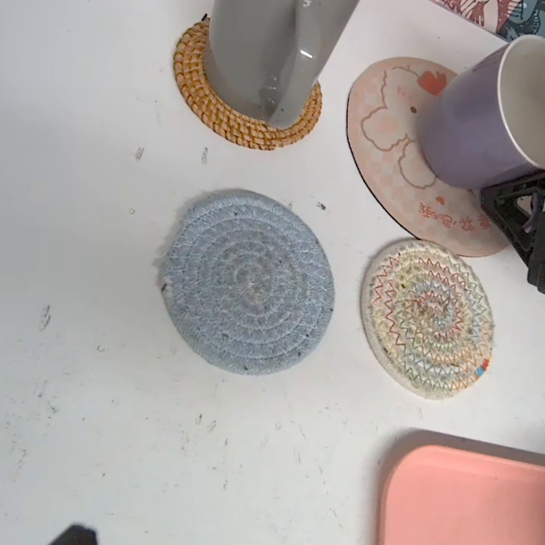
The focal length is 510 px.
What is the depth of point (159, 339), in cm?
27.6
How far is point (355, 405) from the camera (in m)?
0.31
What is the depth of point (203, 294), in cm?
28.9
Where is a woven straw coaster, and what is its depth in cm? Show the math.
Pixel: (427, 322)
Edge pixels: (390, 247), (463, 388)
Apparent size = sqrt((463 - 390)^2 + (388 - 247)^2) = 159 px
Actual size ≈ 10.3 cm
Distance from the camera = focal length * actual size / apparent size = 510 * 10.3 / 159 = 33.0 cm
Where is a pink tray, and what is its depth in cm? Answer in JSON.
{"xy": [477, 516], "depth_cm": 31.0}
